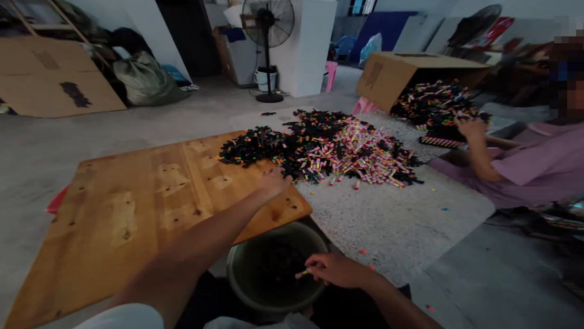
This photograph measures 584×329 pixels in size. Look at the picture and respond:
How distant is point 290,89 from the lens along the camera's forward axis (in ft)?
9.462

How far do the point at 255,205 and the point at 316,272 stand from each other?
248 mm

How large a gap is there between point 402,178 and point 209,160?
0.794 meters

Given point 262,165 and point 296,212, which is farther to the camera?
point 262,165

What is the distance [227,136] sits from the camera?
841 mm

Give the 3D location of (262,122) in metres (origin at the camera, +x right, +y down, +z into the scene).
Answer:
(-0.182, -0.337, 1.055)

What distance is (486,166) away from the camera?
2.211 ft

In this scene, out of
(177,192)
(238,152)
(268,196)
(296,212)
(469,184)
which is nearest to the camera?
(268,196)

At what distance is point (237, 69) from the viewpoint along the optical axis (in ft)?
9.579

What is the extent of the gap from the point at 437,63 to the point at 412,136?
56.4 centimetres

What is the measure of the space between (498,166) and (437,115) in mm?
548

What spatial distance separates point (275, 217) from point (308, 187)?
0.186 m

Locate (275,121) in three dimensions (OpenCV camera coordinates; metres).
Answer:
(-0.107, -0.352, 1.068)

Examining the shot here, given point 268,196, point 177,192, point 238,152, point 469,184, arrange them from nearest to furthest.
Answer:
1. point 268,196
2. point 177,192
3. point 238,152
4. point 469,184

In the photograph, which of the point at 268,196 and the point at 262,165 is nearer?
the point at 268,196

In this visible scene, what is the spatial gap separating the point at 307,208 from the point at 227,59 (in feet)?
12.165

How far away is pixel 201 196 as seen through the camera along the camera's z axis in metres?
0.549

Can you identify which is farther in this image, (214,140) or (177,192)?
(214,140)

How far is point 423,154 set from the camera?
83.4 cm

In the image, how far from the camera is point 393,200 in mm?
582

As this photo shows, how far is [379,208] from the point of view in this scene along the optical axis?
550mm

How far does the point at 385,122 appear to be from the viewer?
3.614ft

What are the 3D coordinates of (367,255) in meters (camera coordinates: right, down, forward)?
(0.201, 0.322, 0.420)
